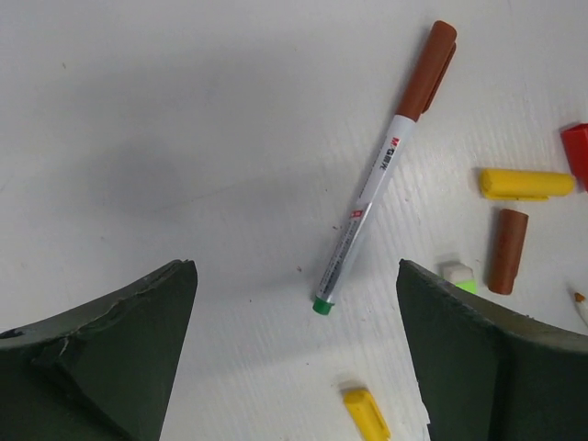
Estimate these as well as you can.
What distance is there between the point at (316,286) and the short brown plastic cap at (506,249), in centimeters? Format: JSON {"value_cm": 9.3}
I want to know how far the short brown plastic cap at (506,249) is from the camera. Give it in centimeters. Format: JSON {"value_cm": 17.2}
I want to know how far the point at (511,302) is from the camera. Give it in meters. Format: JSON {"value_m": 0.185}
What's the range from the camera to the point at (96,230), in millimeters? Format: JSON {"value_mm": 171}
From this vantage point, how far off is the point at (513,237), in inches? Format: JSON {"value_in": 6.7}
